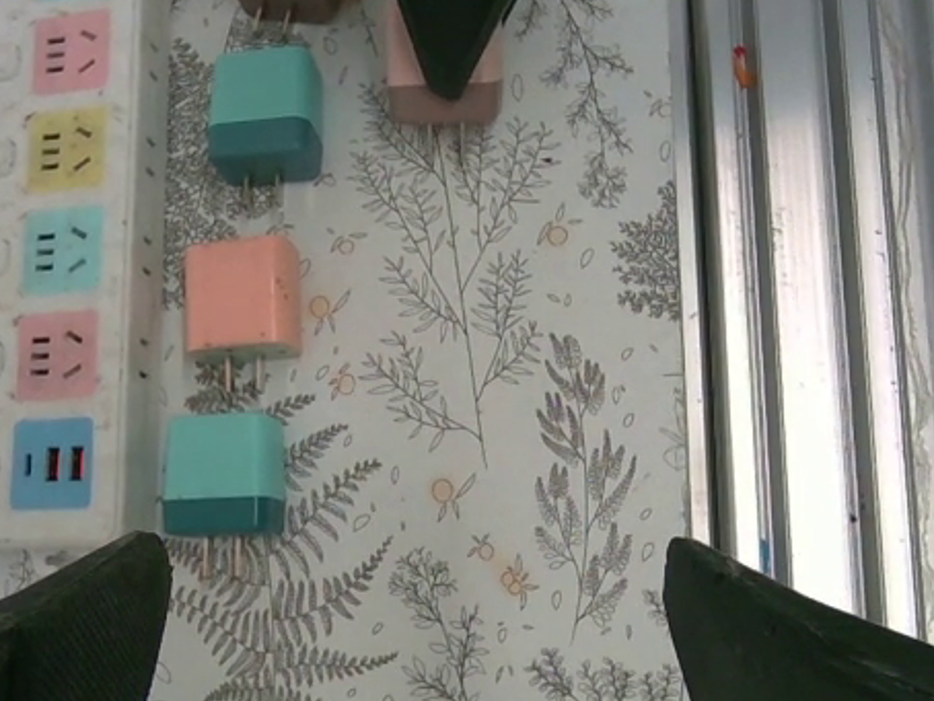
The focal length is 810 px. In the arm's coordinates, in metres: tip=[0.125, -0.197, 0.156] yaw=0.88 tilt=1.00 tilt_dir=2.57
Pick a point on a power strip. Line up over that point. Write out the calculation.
Power strip: pixel (50, 438)
Where the gripper would land: (495, 549)
Offset right in the picture ≈ -0.164 m
Offset up in the picture ≈ 0.042 m
Picture right, in the arm's axes = (cos(yaw), sin(yaw)) = (cos(0.88), sin(0.88)) = (0.637, 0.771)
Picture up, in the arm's axes = (-sin(yaw), cos(yaw)) = (-0.771, 0.637)
Move = offset right · picture right + offset up · picture up = -0.164 · (0.637, 0.771) + 0.042 · (-0.771, 0.637) = (-0.137, -0.100) m
Target = tip + move = (0.125, -0.197) + (-0.137, -0.100) = (-0.012, -0.297) m
Distance to move = √((-0.137)² + (-0.100)²) = 0.170 m
Lined up before the move (within 0.02 m)? 0.170 ≥ 0.02, so no
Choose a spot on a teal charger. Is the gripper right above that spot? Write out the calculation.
Teal charger: pixel (264, 116)
Where the gripper would land: (495, 549)
Offset right in the picture ≈ -0.083 m
Offset up in the picture ≈ 0.165 m
Picture right, in the arm's axes = (cos(yaw), sin(yaw)) = (cos(0.88), sin(0.88)) = (0.637, 0.771)
Picture up, in the arm's axes = (-sin(yaw), cos(yaw)) = (-0.771, 0.637)
Move = offset right · picture right + offset up · picture up = -0.083 · (0.637, 0.771) + 0.165 · (-0.771, 0.637) = (-0.180, 0.041) m
Target = tip + move = (0.125, -0.197) + (-0.180, 0.041) = (-0.055, -0.156) m
Distance to move = √((-0.180)² + 0.041²) = 0.185 m
Lined up (within 0.02 m)? 0.185 ≥ 0.02, so no
